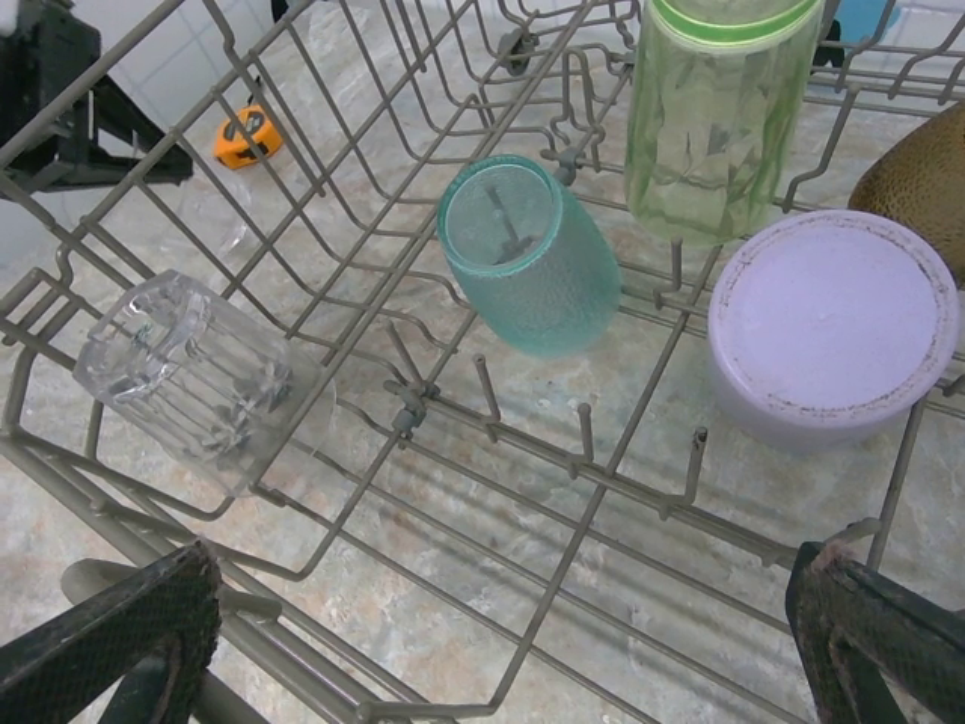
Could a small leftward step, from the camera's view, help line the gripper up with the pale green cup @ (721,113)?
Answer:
no
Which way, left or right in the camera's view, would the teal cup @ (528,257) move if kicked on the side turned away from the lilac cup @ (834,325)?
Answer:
right
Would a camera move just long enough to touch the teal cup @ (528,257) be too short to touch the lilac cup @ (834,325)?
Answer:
no
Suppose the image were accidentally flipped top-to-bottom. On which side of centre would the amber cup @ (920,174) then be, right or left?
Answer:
right
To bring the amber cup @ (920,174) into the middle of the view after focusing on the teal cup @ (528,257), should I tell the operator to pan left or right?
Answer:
right
